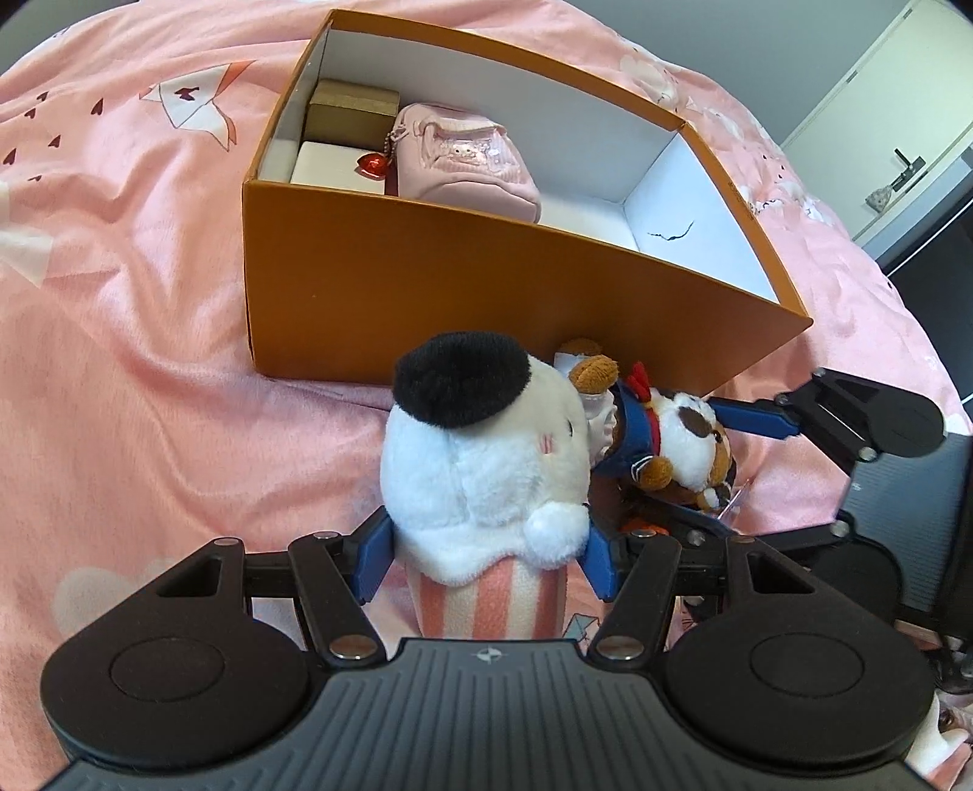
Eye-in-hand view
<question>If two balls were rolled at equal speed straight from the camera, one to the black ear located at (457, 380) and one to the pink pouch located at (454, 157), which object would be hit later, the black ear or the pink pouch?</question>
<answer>The pink pouch.</answer>
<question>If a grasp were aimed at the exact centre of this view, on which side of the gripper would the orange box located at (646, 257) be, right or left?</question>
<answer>Right.</answer>
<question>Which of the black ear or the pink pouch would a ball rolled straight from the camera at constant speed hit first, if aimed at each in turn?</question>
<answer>The black ear.</answer>
